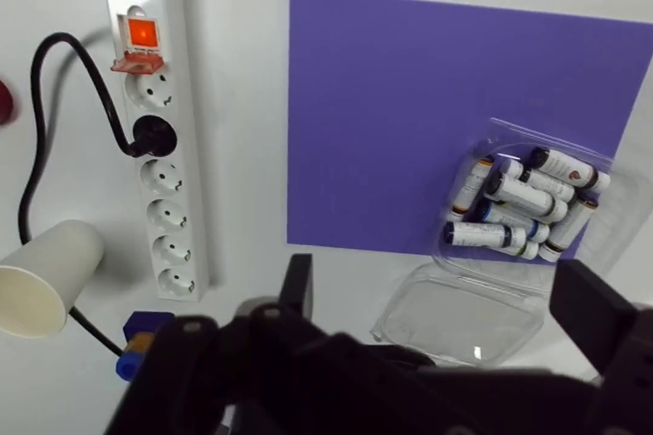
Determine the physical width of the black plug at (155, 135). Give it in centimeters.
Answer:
3.7 cm
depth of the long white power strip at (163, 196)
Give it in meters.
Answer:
0.441 m
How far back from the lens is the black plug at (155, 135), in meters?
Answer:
0.401 m
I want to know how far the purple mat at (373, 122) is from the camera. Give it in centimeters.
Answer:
43.9 cm
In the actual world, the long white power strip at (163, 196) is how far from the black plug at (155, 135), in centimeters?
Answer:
6.7 cm
